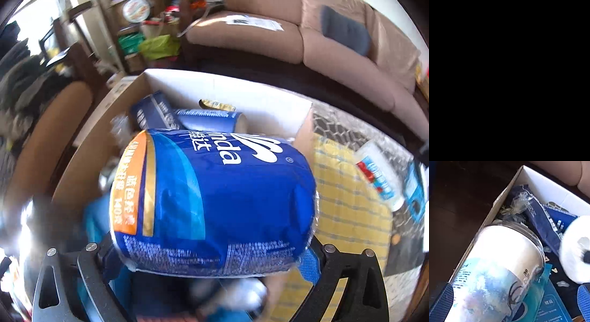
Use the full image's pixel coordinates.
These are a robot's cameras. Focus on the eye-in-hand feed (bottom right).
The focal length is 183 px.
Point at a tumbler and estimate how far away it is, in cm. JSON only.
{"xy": [493, 290], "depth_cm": 13.5}
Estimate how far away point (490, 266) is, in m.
0.146
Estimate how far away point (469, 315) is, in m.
0.119
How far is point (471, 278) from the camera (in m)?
0.139
